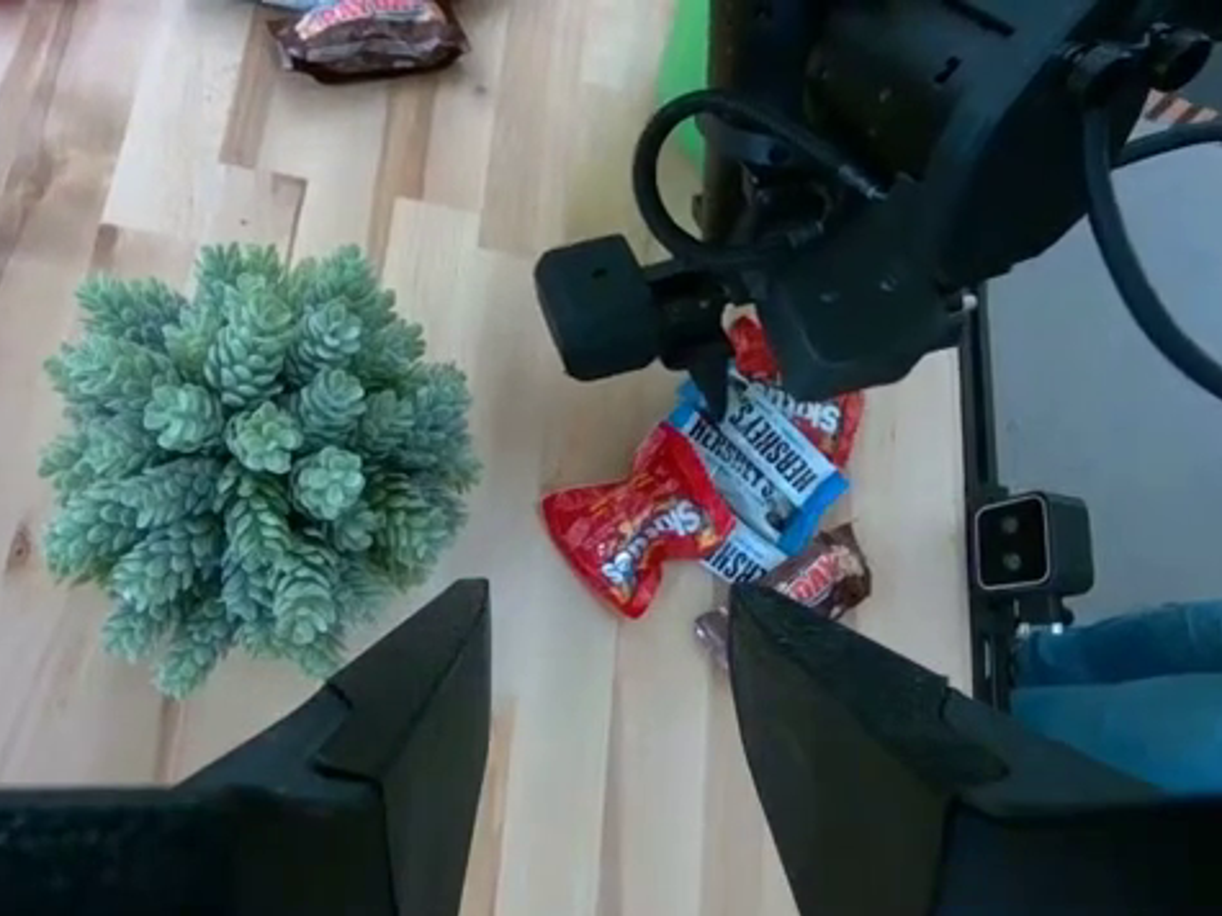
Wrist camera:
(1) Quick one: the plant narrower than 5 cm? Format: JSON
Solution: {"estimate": false}
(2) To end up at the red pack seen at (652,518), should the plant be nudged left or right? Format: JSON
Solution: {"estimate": "right"}
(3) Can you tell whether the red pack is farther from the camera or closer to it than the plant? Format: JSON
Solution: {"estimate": "farther"}
